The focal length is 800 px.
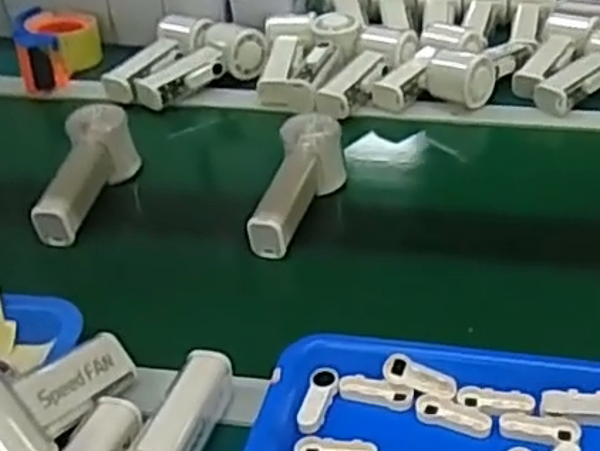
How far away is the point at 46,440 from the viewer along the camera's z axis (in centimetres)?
45.6

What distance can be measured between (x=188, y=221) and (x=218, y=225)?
0.03 m

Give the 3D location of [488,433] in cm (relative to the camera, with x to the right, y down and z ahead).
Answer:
(12.0, 13.2, 48.9)

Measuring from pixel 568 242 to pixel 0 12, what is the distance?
0.77 metres

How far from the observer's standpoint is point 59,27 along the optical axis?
1.00 metres

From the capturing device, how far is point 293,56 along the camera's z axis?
0.94 meters

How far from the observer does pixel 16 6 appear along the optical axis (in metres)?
1.06

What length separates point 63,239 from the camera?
709 mm

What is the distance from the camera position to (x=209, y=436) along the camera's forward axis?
50.5 centimetres

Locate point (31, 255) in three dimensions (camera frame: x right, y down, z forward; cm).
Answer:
(-30.9, 3.8, 98.0)

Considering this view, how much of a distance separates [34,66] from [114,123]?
205 millimetres

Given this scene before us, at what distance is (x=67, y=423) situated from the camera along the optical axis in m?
0.48

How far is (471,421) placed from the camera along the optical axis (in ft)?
1.63

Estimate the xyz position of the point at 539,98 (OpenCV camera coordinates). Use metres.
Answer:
(0.262, -0.138, 0.853)

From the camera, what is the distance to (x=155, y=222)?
794mm

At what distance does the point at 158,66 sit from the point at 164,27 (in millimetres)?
69
